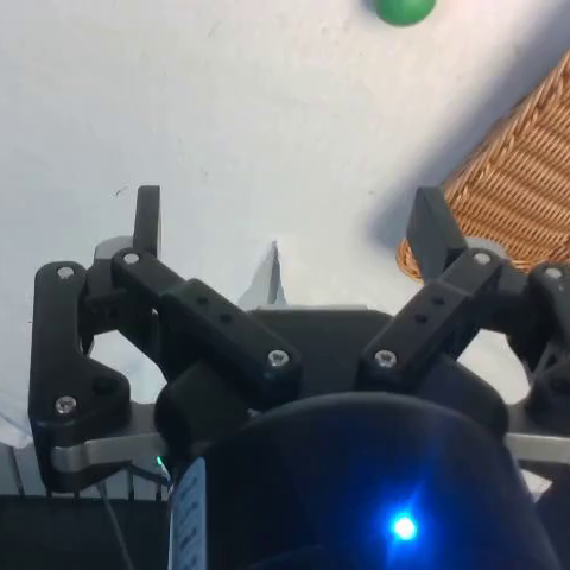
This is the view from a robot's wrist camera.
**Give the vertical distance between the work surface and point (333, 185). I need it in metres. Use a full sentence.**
Measured up from the work surface, point (333, 185) is at 0.000 meters.

